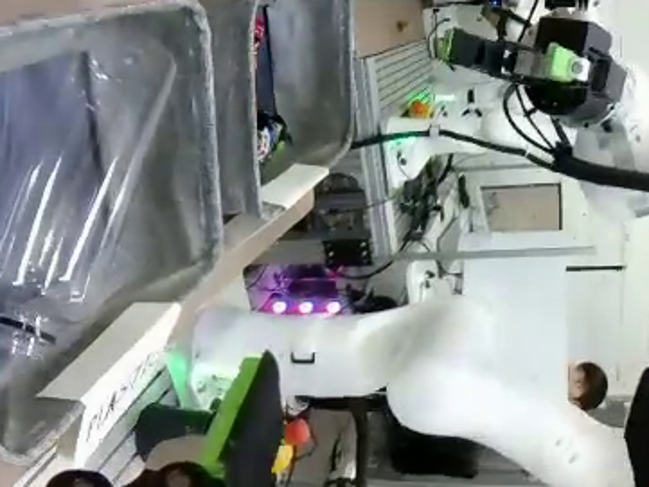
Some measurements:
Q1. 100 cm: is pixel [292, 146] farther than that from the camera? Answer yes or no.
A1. No.

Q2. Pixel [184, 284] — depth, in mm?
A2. Roughly 523 mm.

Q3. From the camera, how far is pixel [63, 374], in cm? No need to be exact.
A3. Roughly 41 cm.

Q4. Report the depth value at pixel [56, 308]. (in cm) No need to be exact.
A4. Roughly 45 cm.

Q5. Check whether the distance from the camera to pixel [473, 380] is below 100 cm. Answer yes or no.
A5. Yes.

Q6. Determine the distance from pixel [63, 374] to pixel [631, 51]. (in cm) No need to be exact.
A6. Roughly 362 cm.

